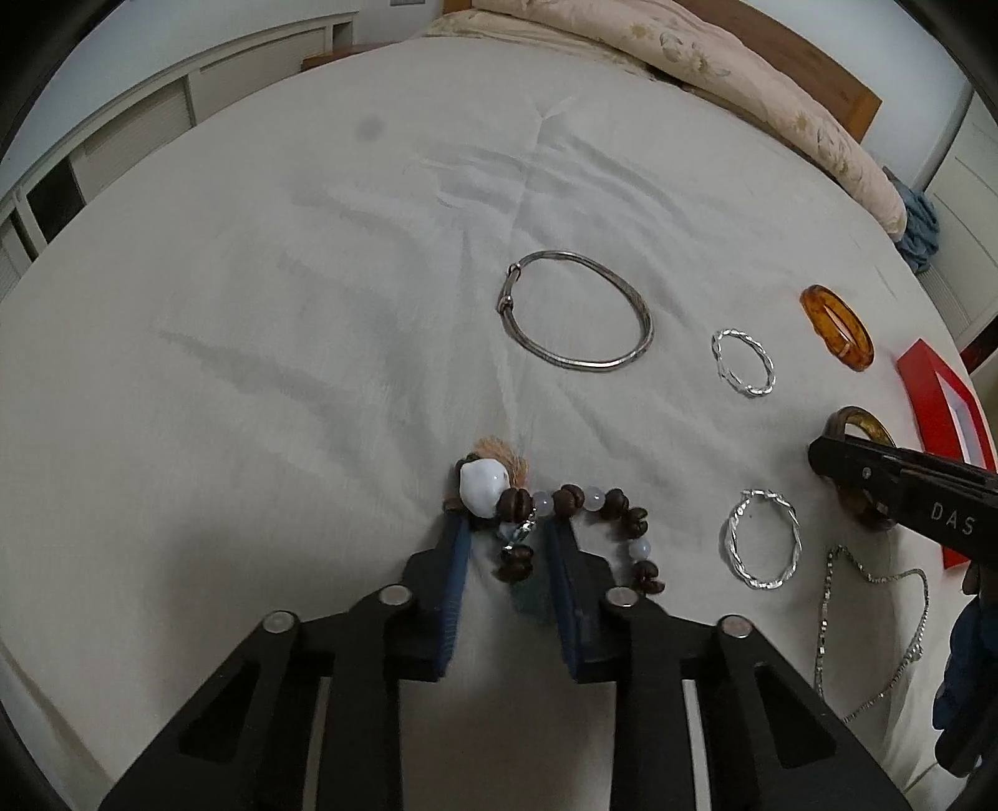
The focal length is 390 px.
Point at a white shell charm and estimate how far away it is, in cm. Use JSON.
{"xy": [483, 477], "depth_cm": 11.1}
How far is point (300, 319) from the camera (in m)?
0.138
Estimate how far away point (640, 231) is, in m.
0.203
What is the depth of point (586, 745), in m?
0.084
